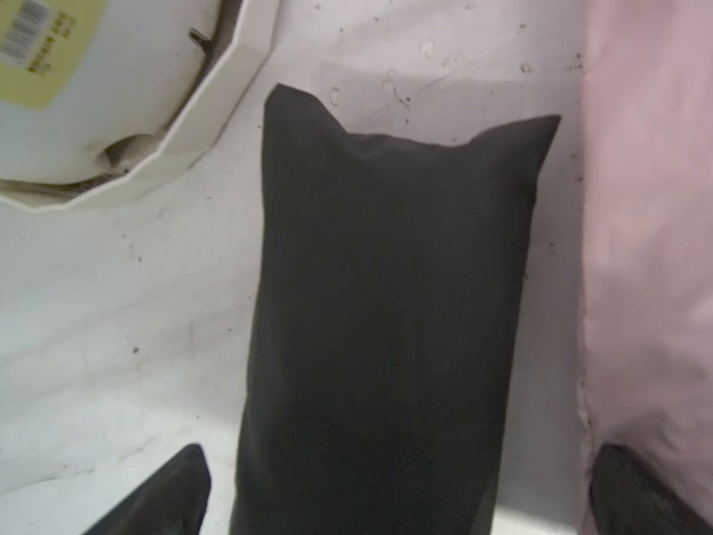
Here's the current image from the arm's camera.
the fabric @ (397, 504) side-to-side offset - left: 0.2 cm
